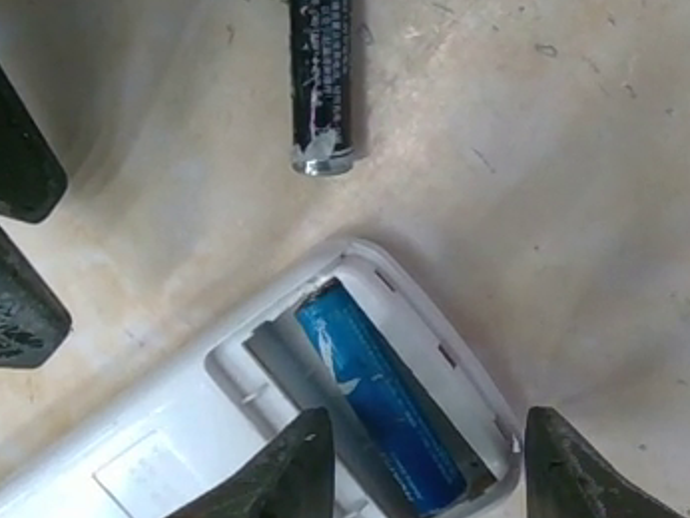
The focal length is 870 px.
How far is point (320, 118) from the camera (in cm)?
13.4
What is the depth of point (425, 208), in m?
0.146
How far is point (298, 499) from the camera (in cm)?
10.7
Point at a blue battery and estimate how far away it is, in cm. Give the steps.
Pixel: (349, 345)
Edges: (318, 290), (448, 505)
Apparent size = √((448 - 318)² + (505 - 290)²) = 251 px
Actual size ≈ 4.3 cm
Depth = focal length · actual size / apparent size = 870 · 4.3 / 251 = 14.9 cm
